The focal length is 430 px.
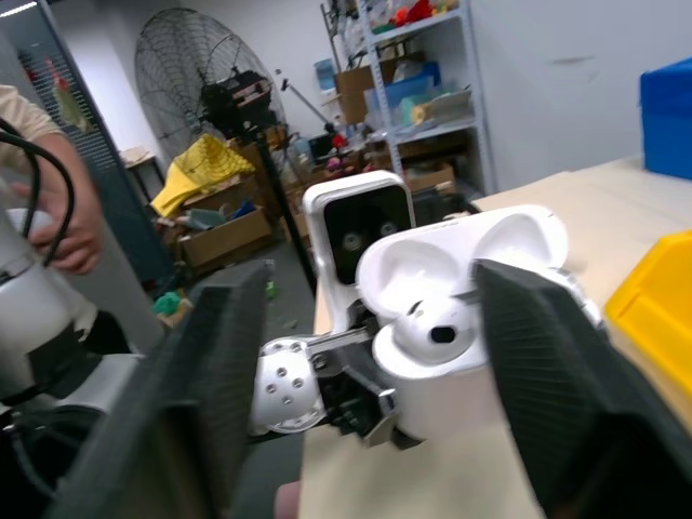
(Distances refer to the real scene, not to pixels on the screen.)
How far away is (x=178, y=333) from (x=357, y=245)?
5.33 inches

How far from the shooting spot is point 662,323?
26.7 centimetres

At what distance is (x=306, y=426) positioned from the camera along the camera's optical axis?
266 millimetres

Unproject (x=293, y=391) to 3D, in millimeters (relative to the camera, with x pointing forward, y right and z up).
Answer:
(258, -29, -81)

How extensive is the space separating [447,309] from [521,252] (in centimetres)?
2.7

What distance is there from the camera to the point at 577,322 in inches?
2.67

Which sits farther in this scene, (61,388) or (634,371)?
(61,388)

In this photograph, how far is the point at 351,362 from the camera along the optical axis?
16.4 centimetres

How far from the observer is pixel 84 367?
0.28m

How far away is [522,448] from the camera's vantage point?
3.15 inches

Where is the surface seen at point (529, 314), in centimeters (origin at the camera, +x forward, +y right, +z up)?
(7.6, 3.3, -1.0)

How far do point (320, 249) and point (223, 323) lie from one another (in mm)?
130

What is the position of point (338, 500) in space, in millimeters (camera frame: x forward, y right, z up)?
(269, -2, -154)

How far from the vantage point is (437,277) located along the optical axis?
0.348 ft

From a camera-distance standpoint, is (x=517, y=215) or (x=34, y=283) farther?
(x=34, y=283)

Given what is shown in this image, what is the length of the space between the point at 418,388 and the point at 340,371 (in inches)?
2.70

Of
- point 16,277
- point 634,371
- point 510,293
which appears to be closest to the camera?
point 634,371

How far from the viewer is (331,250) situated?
0.20 metres

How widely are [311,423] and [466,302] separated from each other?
195 mm

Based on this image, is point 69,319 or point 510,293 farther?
point 69,319

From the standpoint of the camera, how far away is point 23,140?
29.9 centimetres

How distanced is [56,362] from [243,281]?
0.24 meters

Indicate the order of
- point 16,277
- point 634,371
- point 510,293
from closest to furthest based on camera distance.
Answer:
point 634,371 < point 510,293 < point 16,277
